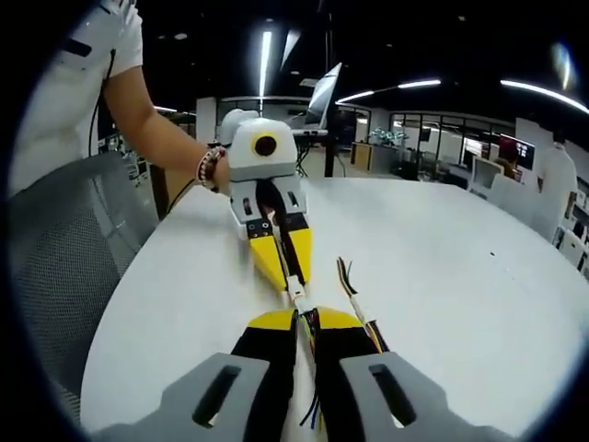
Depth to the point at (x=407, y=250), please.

Somewhere near 253 mm.

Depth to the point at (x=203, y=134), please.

Somewhere near 5419 mm.

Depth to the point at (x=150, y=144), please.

Somewhere near 242 mm.

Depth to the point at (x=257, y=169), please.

Somewhere near 202 mm.

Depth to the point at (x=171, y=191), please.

Somewhere near 1740 mm.

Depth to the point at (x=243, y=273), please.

Somewhere near 204 mm.

